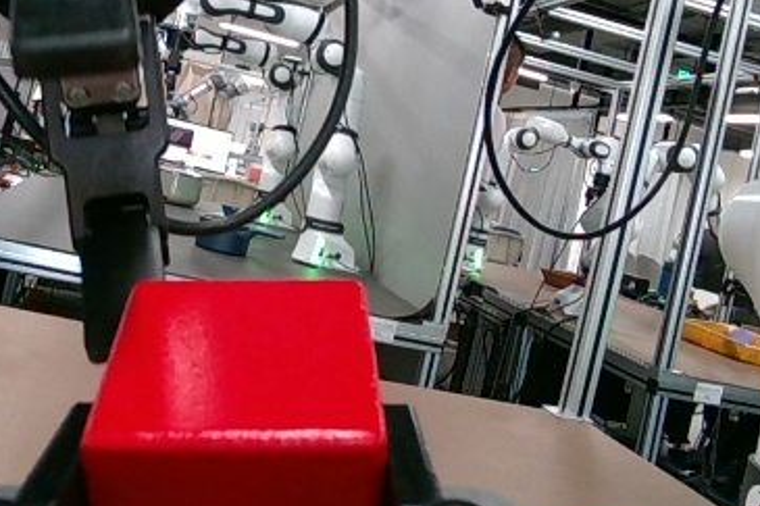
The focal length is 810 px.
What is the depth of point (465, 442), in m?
1.064
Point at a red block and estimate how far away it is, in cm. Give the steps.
Position in the image: (236, 434)
Edge pixels: (84, 456), (386, 456)
Size in the image = 386 - 84 = 302 px
True size ~ 4.6 cm
Depth = focal length * true size / size in the image = 810 * 4.6 / 302 = 12.3 cm
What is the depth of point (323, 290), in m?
0.158
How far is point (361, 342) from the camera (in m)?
0.143
